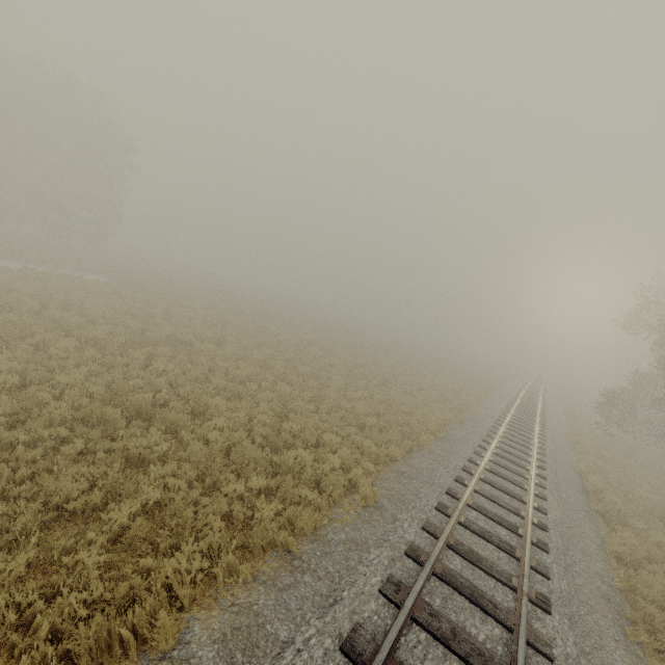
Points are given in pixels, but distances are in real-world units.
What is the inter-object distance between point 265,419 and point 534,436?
1489cm

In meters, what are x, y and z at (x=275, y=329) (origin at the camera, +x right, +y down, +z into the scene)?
(-4.59, -0.21, 26.94)

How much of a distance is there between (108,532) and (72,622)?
1375 millimetres

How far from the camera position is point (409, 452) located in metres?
12.0

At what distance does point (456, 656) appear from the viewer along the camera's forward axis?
469cm

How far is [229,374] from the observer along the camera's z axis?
1448cm

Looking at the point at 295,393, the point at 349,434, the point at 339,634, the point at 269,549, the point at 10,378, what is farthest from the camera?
the point at 295,393

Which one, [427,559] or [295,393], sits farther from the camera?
[295,393]

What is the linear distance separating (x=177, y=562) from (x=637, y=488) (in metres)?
19.6

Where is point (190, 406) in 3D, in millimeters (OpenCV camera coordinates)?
(-4426, 2318, 10375)

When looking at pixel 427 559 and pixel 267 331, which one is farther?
pixel 267 331

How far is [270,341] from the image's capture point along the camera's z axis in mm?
21703

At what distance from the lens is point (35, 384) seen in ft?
28.9

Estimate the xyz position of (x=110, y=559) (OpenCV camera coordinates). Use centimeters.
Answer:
(-342, 350, 513)

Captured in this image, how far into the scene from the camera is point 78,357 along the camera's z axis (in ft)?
35.8

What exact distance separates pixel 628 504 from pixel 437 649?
1334cm

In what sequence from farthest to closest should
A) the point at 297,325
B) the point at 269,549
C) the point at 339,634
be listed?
the point at 297,325
the point at 269,549
the point at 339,634

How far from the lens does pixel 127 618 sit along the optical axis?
4496 millimetres

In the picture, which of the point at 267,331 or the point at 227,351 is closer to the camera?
the point at 227,351

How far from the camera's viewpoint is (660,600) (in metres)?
7.80
